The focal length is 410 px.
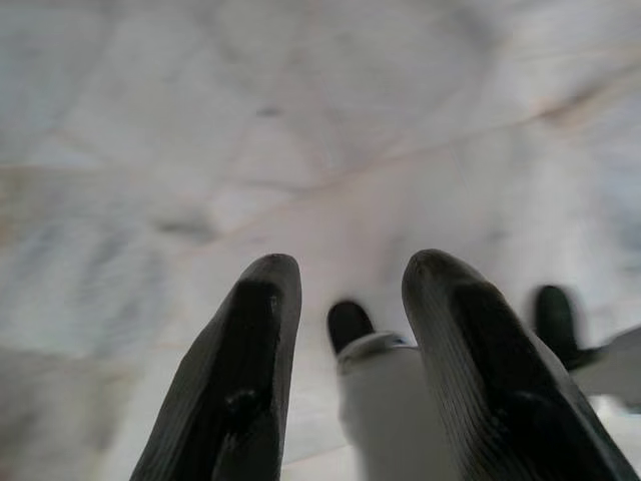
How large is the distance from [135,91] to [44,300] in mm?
445

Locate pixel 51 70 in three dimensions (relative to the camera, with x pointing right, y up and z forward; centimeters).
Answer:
(-55.9, 35.2, 82.8)

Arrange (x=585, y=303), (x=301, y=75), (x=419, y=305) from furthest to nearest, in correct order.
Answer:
(x=301, y=75) > (x=585, y=303) > (x=419, y=305)

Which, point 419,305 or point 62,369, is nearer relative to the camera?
point 419,305

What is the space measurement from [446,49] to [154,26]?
1.890ft

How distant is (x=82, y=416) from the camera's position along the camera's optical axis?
766 mm

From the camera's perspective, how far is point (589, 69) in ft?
2.438

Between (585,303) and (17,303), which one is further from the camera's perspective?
(17,303)

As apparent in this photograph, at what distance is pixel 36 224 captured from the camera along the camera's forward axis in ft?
2.637

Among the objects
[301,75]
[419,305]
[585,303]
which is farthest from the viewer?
[301,75]

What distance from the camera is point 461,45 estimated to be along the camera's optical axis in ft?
2.495

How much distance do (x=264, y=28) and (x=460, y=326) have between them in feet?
2.788

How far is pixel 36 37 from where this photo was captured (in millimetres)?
837

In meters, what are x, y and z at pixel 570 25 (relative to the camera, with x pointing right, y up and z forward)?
(0.464, 0.407, 0.759)

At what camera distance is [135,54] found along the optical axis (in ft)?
2.654

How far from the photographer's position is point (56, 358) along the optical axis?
77.5 centimetres

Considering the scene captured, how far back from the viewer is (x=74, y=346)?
2.526ft

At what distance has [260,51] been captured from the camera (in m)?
0.783

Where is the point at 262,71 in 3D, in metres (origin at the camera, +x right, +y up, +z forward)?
(-0.117, 0.327, 0.778)

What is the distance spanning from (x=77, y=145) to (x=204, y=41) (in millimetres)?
328

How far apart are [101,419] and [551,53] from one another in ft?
3.553

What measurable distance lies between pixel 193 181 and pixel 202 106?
149 mm

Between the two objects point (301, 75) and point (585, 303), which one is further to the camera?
point (301, 75)
